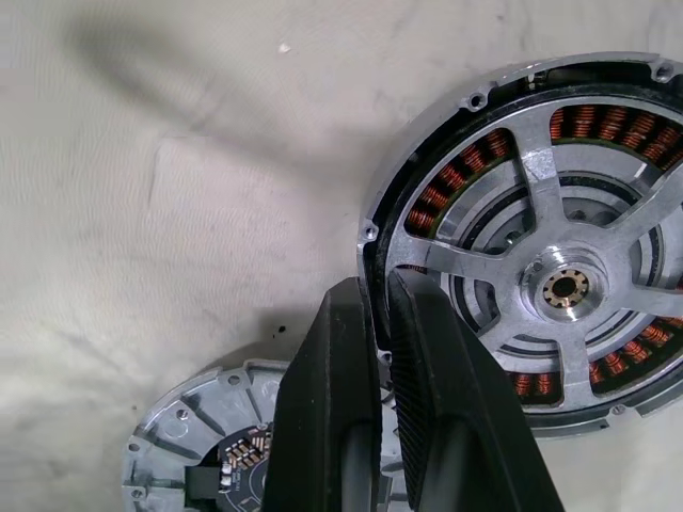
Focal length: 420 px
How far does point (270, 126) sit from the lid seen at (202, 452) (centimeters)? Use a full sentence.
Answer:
Measured in 3D, the distance from the lid seen at (202, 452) to point (270, 126) is 10.5cm.
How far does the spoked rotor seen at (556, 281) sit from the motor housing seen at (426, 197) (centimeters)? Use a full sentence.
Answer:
Measured in 3D, the distance from the motor housing seen at (426, 197) to the spoked rotor seen at (556, 281) is 4.2cm.
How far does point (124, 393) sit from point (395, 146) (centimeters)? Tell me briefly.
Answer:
Measured in 3D, the distance from point (395, 146) to point (124, 393) is 11.1cm.
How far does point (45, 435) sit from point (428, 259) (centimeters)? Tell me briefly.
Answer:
Measured in 3D, the distance from point (428, 259) to point (45, 435) is 12.8cm.
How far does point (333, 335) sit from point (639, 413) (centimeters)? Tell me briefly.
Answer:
Measured in 3D, the distance from point (639, 413) to point (333, 335) is 11.7cm.
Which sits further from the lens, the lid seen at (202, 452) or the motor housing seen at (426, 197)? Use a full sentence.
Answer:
Depth comparison of the motor housing seen at (426, 197) and the lid seen at (202, 452): the farther is the lid.
